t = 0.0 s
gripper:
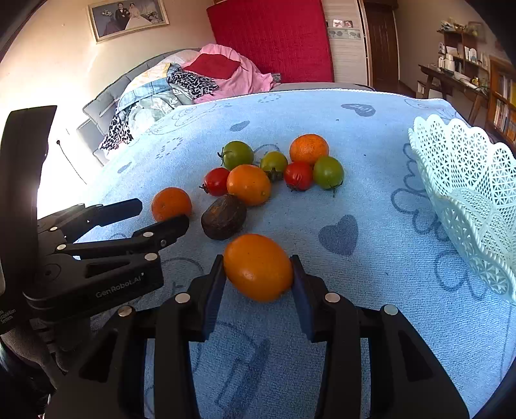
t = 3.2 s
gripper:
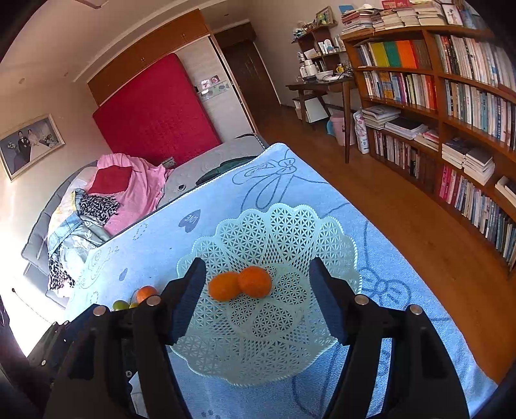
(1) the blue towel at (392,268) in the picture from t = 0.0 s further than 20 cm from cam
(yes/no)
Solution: no
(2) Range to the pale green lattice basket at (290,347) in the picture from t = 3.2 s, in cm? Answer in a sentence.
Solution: I'd estimate 15.2 cm.
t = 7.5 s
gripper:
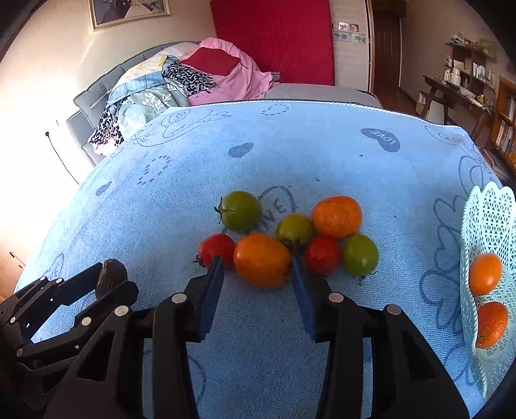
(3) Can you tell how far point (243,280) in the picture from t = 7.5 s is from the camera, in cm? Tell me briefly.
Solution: Depth: 14.1 cm.
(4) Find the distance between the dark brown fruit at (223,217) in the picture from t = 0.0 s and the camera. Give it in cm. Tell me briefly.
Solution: 14.6 cm.
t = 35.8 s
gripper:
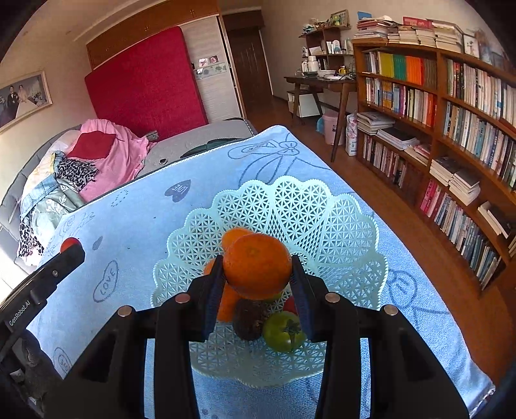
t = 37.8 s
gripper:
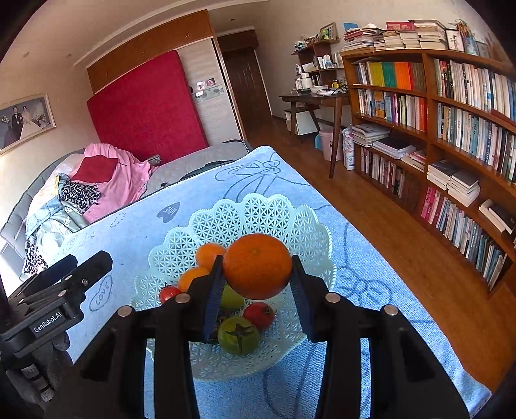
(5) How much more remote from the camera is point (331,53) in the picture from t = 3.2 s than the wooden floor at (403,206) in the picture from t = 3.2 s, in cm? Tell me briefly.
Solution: Roughly 35.0 cm.
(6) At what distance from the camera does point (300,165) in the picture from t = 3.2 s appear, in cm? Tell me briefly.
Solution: About 42.1 cm.
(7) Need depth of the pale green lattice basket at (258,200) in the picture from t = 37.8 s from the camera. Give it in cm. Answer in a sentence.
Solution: The pale green lattice basket at (258,200) in the picture from t = 37.8 s sits about 25.0 cm away.
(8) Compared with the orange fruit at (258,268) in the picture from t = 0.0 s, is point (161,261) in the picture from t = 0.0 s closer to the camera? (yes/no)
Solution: no
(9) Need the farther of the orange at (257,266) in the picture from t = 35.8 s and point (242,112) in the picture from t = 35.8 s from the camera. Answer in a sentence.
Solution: The more distant is point (242,112) in the picture from t = 35.8 s.
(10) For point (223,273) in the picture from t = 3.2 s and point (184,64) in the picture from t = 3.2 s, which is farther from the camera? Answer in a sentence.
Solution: Point (184,64) in the picture from t = 3.2 s, it's more distant.
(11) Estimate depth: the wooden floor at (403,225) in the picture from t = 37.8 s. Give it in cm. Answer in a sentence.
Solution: The depth is 104.8 cm.
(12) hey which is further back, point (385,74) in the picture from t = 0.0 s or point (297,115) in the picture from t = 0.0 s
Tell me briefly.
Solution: Farther: point (385,74) in the picture from t = 0.0 s
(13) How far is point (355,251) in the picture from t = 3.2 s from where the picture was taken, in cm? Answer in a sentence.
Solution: Its depth is about 15.1 cm.
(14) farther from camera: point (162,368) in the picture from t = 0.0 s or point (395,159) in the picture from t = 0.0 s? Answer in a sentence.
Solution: I think point (395,159) in the picture from t = 0.0 s.
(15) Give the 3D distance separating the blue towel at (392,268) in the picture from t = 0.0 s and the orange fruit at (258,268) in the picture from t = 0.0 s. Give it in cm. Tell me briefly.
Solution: Straight line: 9.4 cm.
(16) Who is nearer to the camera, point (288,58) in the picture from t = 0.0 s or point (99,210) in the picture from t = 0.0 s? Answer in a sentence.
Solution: Pretty sure it's point (99,210) in the picture from t = 0.0 s.
